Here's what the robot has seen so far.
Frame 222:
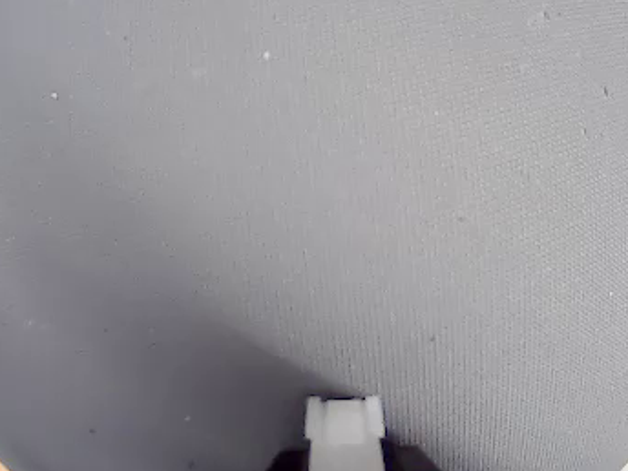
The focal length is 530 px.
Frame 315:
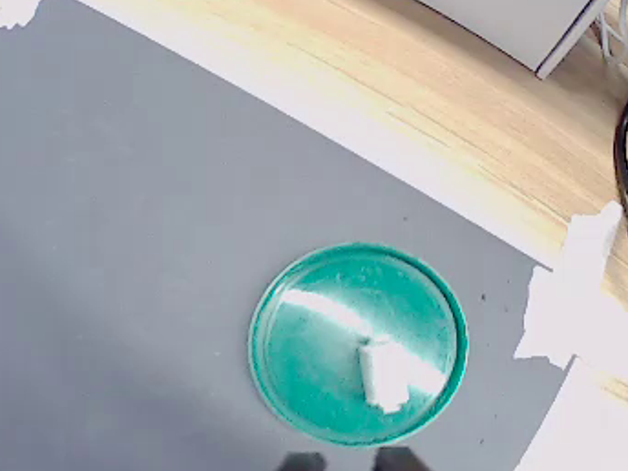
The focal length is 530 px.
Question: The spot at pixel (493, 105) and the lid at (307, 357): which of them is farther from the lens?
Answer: The spot at pixel (493, 105).

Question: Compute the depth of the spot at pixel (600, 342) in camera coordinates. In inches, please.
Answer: Approx. 8.2 inches.

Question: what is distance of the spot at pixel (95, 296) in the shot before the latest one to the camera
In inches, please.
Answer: Approx. 3.2 inches.

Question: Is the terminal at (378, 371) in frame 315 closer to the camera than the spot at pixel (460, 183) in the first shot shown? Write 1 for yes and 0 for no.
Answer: 0

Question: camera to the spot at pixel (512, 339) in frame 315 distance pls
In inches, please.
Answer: Approx. 8.1 inches.

